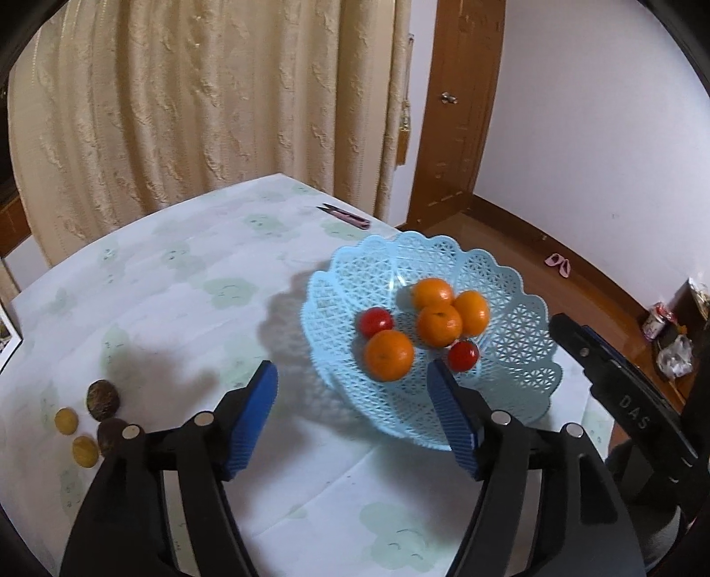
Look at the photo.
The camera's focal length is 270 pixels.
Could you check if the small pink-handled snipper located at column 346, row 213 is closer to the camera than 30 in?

yes

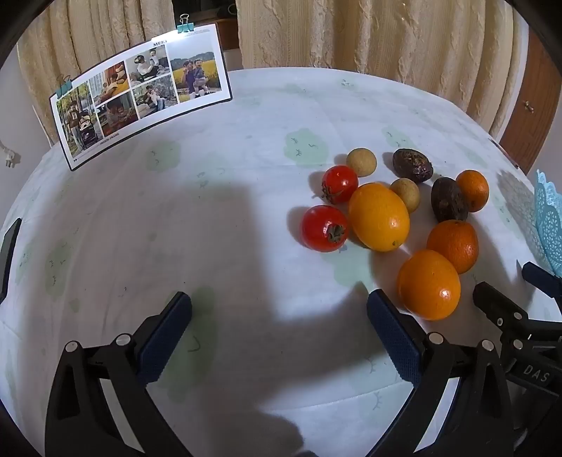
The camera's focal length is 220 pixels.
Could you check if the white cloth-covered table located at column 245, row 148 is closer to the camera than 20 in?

yes

